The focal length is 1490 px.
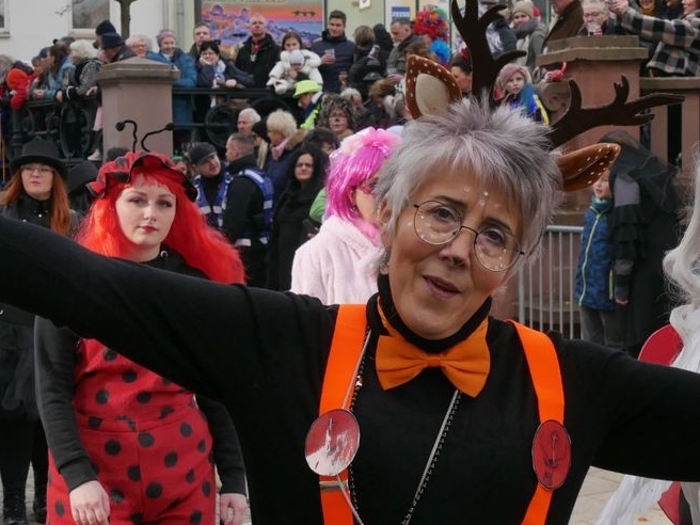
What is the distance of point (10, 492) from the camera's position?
8.00m

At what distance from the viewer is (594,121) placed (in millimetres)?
2874

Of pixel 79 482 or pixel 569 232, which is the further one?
pixel 569 232

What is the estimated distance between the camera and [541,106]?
35.7 ft

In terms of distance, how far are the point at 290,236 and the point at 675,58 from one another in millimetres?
3359

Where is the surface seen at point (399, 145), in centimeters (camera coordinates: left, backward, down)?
(-9, -267, -21)

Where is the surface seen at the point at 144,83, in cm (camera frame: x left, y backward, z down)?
(214, -1563, -186)

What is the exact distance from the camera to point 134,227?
477 cm

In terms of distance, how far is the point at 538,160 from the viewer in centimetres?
259

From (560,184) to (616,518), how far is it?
938 millimetres

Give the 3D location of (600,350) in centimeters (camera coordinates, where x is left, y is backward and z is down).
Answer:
(-44, -259, 15)

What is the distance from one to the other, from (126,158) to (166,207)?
22 cm

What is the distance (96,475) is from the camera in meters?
4.35

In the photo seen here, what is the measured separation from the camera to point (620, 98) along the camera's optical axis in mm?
3054

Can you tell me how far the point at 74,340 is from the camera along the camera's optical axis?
452 cm

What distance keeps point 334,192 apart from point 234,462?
117cm

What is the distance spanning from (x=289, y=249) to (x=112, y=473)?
7565 mm

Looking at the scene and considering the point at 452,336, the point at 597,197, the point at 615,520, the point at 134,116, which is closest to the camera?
the point at 452,336

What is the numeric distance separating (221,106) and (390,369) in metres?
14.5

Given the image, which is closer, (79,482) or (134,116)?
(79,482)

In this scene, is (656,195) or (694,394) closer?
(694,394)

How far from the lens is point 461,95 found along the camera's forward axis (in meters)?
2.79

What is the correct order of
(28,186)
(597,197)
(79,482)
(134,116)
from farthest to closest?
(134,116) → (597,197) → (28,186) → (79,482)
